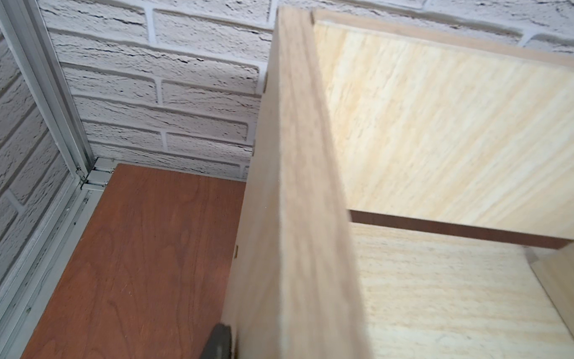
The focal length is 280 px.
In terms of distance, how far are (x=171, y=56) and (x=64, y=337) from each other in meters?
0.349

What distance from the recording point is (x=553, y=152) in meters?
0.144

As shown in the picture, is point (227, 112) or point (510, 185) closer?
point (510, 185)

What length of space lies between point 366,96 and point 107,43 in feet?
1.226

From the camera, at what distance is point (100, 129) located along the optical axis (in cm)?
44.9

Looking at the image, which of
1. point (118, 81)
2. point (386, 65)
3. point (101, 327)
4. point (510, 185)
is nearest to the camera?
point (386, 65)

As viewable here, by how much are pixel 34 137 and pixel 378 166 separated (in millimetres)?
474

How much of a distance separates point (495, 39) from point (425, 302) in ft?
1.106

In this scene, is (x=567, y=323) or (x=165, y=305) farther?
(x=165, y=305)

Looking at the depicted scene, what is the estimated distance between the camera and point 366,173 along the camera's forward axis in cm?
15.5

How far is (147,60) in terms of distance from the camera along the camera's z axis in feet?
1.180

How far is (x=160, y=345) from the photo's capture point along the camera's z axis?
332 mm

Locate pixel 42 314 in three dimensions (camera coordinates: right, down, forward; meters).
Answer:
(-0.322, 0.166, 0.341)

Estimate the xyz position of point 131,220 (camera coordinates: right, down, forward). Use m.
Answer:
(-0.240, 0.059, 0.411)

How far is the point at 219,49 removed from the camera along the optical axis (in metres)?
0.352

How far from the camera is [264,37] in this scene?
13.54 inches

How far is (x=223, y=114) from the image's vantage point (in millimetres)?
427

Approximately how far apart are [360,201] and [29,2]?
0.426m

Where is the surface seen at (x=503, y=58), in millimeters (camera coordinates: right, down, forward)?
(81, -43, 115)

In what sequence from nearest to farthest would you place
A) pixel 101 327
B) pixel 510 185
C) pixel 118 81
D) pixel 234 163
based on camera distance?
1. pixel 510 185
2. pixel 101 327
3. pixel 118 81
4. pixel 234 163

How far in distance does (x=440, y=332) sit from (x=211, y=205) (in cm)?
36.4

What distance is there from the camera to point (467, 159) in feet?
0.487
